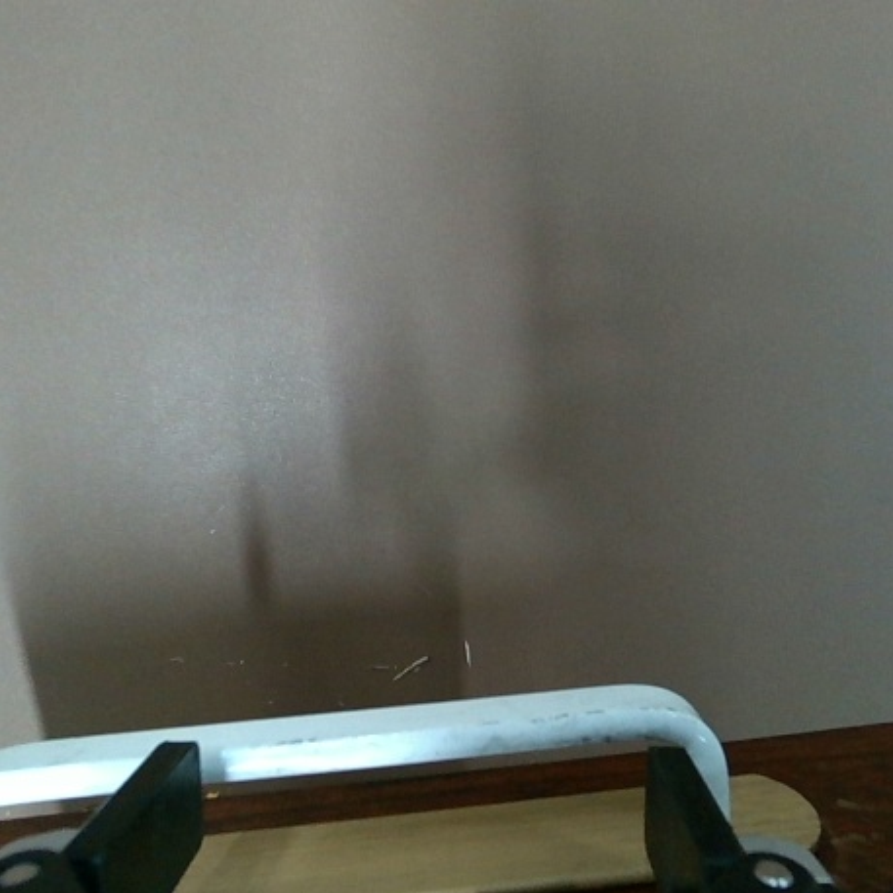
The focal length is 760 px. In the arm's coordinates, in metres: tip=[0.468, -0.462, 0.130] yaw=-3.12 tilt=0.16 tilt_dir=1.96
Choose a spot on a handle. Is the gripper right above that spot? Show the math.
Handle: at (311, 753)
Spot straight below the gripper: (426, 552)
Offset right in the image ≈ -0.023 m
Offset up in the image ≈ 0.010 m, ignoring height (the point only appears below the landing spot because of the viewpoint)
Image right, in the arm's axes = (cos(yaw), sin(yaw)) = (cos(-3.12), sin(-3.12)) = (-1.000, -0.022)
Image up, in the arm's axes = (-sin(yaw), cos(yaw)) = (0.022, -1.000)
Move = offset right × image right + offset up × image up = -0.023 × (-1.000, -0.022) + 0.010 × (0.022, -1.000) = (0.023, -0.009) m
Goal = tip + move = (0.468, -0.462) + (0.023, -0.009) = (0.491, -0.471) m
Length of the move = √(0.023² + (-0.009)²) = 0.025 m
Lined up (within 0.02 m)? 0.025 ≥ 0.02, so no
